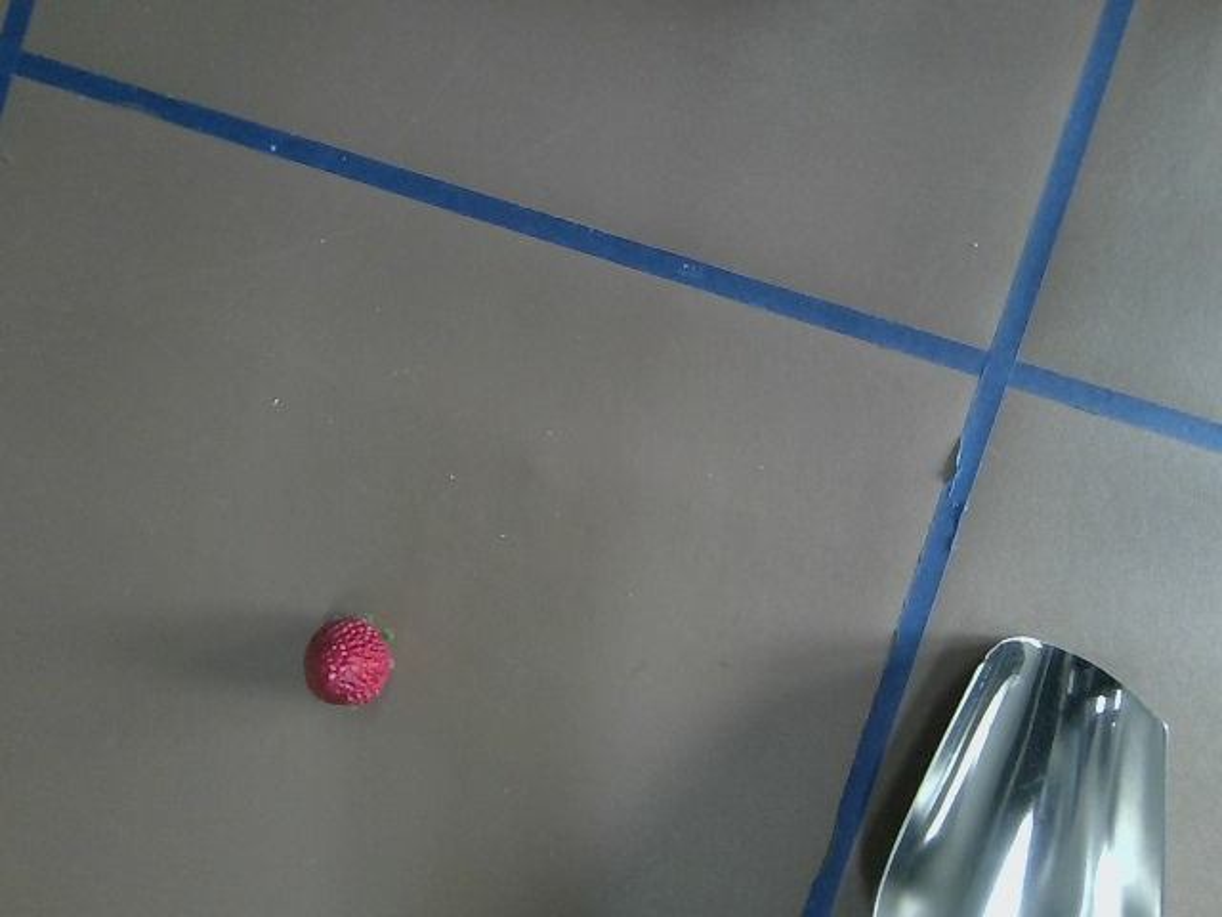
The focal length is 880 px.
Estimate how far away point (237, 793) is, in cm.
34.3
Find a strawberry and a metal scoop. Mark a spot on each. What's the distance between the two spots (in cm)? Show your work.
Strawberry: pixel (346, 663), depth: about 31.4 cm
Metal scoop: pixel (1020, 793), depth: about 31.5 cm
Difference in the image plane: about 24.5 cm
Depth difference = 31.5 - 31.4 = 0.1 cm
Straight-line distance = sqrt(difference in the image plane^2 + depth difference^2) = sqrt(24.5^2 + 0.1^2) = 24.5 cm
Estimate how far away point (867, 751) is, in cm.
33.3
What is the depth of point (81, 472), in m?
0.342
